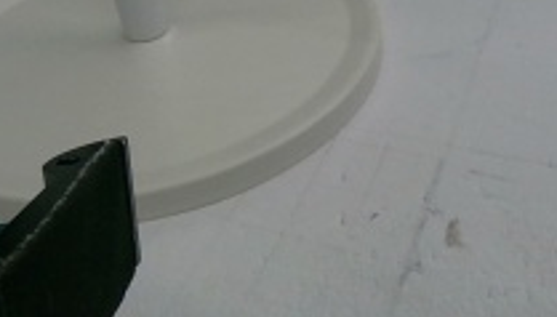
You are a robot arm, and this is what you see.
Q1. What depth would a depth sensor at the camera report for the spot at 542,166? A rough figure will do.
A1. 19 cm

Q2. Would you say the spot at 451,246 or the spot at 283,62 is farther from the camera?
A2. the spot at 283,62

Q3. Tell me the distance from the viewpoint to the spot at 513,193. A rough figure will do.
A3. 18 cm

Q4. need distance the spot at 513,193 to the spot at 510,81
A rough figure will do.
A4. 6 cm

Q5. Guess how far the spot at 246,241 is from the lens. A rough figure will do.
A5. 18 cm

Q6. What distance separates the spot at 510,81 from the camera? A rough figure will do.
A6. 23 cm

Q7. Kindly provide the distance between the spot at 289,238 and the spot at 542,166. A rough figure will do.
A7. 9 cm

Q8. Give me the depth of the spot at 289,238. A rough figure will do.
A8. 18 cm

